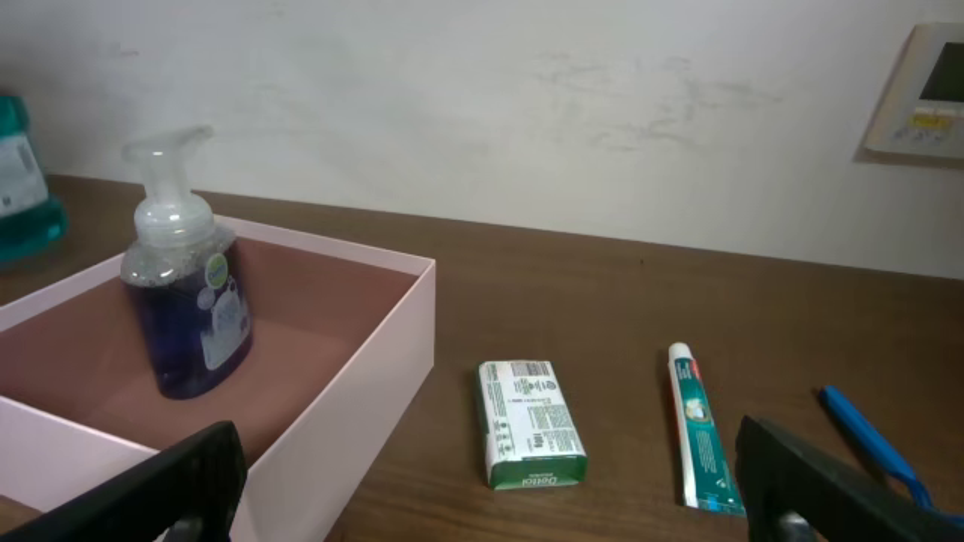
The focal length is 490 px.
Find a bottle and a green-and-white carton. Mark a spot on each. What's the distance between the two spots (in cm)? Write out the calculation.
Bottle: pixel (178, 265), depth ≈ 29.5 cm
Green-and-white carton: pixel (536, 458), depth ≈ 27.4 cm
Gap across the image ≈ 24.1 cm
Depth gap = 29.5 - 27.4 = 2.1 cm
Total distance = √(gap across the image² + depth gap²) = √(24.1² + 2.1²) = 24.2 cm
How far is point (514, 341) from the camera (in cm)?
41.8
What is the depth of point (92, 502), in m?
0.06
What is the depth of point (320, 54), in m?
0.57
